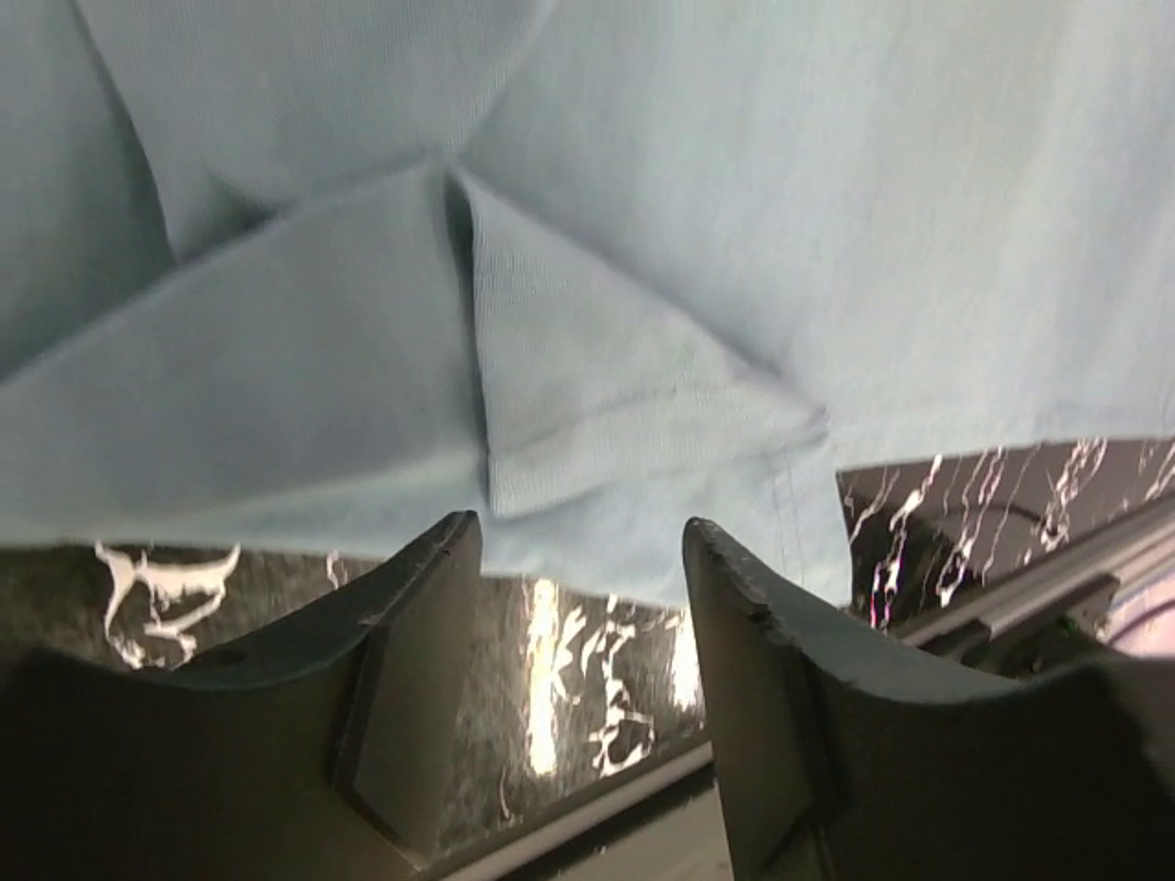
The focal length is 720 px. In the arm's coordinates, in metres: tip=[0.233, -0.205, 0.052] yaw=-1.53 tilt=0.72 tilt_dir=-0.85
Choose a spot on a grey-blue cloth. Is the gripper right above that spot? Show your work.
Grey-blue cloth: at (593, 274)
Going straight down, the gripper lands at: (504, 476)
Error right in the image ≈ 0.021 m
Error up in the image ≈ 0.047 m
Image right, in the arm's axes = (cos(yaw), sin(yaw)) = (cos(-1.53), sin(-1.53)) = (0.041, -0.999)
Image up, in the arm's axes = (-sin(yaw), cos(yaw)) = (0.999, 0.041)
Move = error right × image right + error up × image up = 0.021 × (0.041, -0.999) + 0.047 × (0.999, 0.041) = (0.048, -0.019) m
Target = tip + move = (0.233, -0.205) + (0.048, -0.019) = (0.281, -0.224) m
Length of the move = √(0.048² + (-0.019)²) = 0.052 m
Lined up (within 0.02 m)? 0.052 ≥ 0.02, so no
